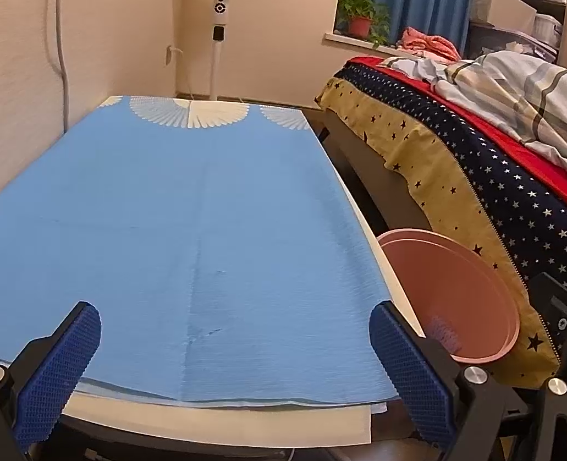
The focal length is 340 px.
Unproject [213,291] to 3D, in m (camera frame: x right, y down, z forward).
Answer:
(-0.061, 0.054, 0.290)

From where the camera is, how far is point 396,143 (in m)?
0.79

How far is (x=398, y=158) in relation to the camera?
74.1 cm

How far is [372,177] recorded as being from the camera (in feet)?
3.02

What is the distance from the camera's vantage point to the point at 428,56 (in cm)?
165.8

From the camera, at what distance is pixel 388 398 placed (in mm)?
234

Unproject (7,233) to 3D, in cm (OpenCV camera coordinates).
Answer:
(-28.7, 0.8, 27.0)

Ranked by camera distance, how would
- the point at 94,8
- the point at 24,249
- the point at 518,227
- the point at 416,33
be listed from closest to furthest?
the point at 24,249 < the point at 518,227 < the point at 94,8 < the point at 416,33

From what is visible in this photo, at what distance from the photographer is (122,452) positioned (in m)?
0.38

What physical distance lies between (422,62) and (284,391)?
1.06m

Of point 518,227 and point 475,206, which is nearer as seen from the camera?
point 518,227

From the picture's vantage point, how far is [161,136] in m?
0.55

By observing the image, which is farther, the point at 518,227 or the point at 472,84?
the point at 472,84

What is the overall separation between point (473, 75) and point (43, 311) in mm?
906

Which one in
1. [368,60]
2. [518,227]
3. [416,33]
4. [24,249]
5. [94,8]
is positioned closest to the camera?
[24,249]

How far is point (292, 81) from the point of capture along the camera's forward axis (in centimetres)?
167.0

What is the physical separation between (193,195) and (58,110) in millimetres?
300

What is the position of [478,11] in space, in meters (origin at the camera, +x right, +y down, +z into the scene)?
(1.561, -1.589, 1.851)

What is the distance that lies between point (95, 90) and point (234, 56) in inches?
44.74

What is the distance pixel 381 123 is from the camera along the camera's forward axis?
87.3cm

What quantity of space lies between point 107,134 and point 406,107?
667 mm

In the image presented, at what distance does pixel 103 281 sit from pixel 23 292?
0.08 meters
